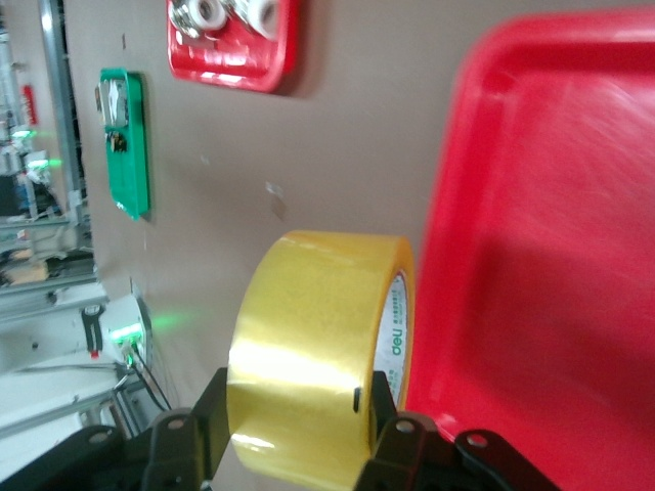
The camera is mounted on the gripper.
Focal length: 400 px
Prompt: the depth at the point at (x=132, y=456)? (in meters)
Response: 0.11 metres or so.

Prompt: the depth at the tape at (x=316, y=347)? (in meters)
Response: 0.13 metres or so.

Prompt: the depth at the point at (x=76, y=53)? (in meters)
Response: 1.32 metres or so.

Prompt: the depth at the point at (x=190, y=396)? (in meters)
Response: 0.91 metres or so.

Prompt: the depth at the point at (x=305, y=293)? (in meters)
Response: 0.14 metres or so.

